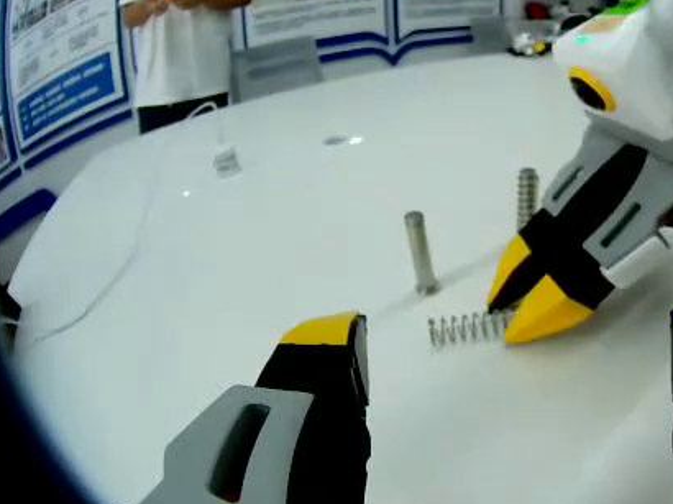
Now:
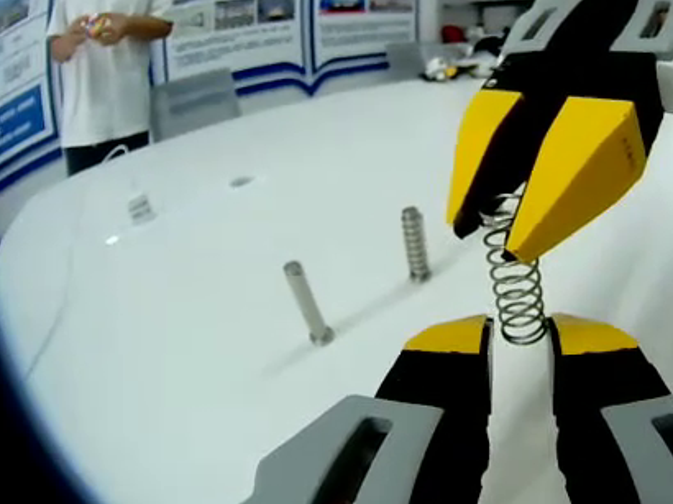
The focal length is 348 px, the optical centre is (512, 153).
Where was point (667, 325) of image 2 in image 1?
out of view
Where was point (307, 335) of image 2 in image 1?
[413, 286]
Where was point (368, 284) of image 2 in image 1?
[474, 241]
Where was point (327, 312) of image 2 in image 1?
[437, 264]
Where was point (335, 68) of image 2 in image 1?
[418, 39]
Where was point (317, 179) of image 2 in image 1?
[415, 142]
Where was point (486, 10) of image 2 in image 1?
out of view
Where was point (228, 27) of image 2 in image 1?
out of view
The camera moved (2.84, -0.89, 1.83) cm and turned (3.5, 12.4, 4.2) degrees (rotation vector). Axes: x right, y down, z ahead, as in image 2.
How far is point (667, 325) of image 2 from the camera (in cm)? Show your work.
In image 1: out of view, so can't triangulate
Depth by eye ≈ 19.5 cm
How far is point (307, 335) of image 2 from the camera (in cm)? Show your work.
In image 1: (413, 286)
Lens distortion: too large to triangulate
Depth by eye ≈ 17.6 cm
